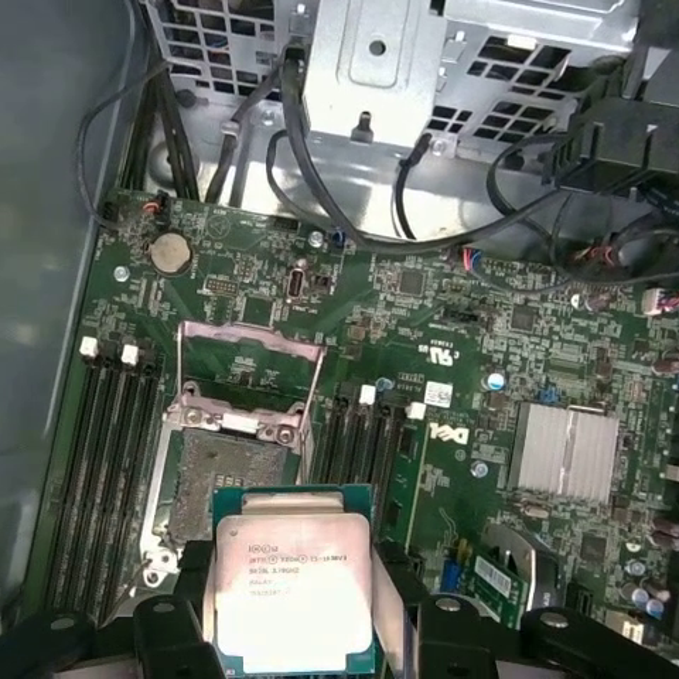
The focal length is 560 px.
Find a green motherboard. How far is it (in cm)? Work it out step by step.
Position in the image: (427, 367)
Endpoints: (64, 397), (665, 500)
Size in the image = sqrt((665 - 64)^2 + (500 - 397)^2) = 610 px
True size: about 30.2 cm
Distance = focal length * true size / size in the image = 560 * 30.2 / 610 = 27.7 cm
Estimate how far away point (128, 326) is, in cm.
28.6
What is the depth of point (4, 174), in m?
0.189
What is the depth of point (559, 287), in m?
0.282
